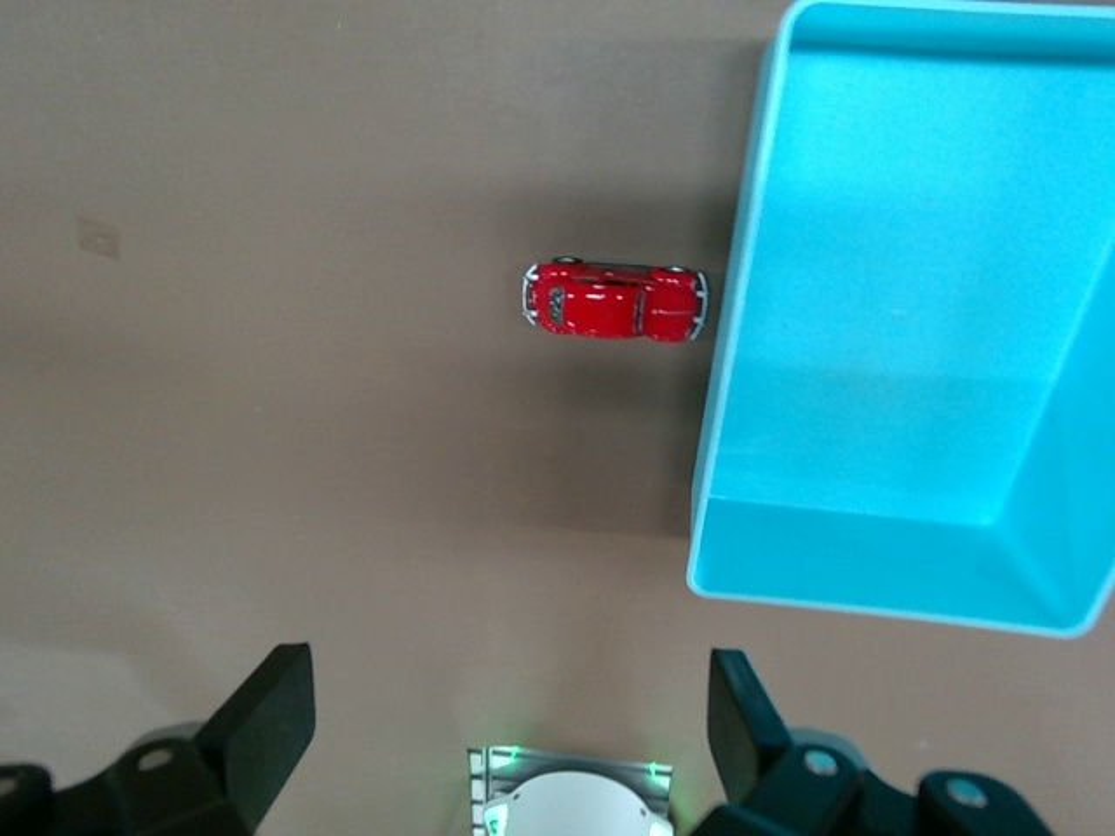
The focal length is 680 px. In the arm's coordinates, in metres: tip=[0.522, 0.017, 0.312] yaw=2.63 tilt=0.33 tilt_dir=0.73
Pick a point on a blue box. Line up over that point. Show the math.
Blue box: at (906, 314)
Where the gripper would land: (589, 330)
Error right in the image ≈ 0.203 m
Error up in the image ≈ 0.005 m
Image right, in the arm's axes = (cos(yaw), sin(yaw)) = (cos(2.63), sin(2.63)) = (-0.872, 0.490)
Image up, in the arm's axes = (-sin(yaw), cos(yaw)) = (-0.490, -0.872)
Move = error right × image right + error up × image up = 0.203 × (-0.872, 0.490) + 0.005 × (-0.490, -0.872) = (-0.179, 0.095) m
Goal = tip + move = (0.522, 0.017) + (-0.179, 0.095) = (0.343, 0.112) m
Distance to move = √((-0.179)² + 0.095²) = 0.203 m
Lined up before the move (within 0.02 m)? 0.203 ≥ 0.02, so no
